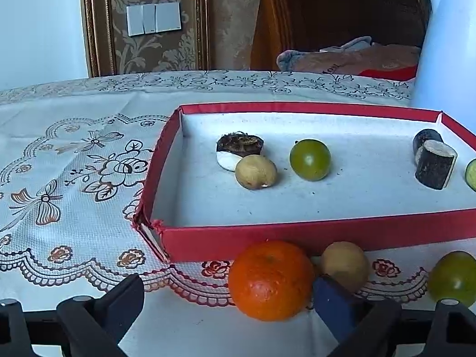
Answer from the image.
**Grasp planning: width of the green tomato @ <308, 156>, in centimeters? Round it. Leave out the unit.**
3

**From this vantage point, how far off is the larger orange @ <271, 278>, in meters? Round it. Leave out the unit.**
0.16

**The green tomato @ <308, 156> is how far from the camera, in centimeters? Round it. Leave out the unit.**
26

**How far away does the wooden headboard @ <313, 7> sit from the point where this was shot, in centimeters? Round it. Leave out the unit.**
120

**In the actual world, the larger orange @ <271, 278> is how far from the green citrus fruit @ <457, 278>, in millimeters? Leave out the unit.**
105

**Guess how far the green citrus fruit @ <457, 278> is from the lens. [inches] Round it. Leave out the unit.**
6

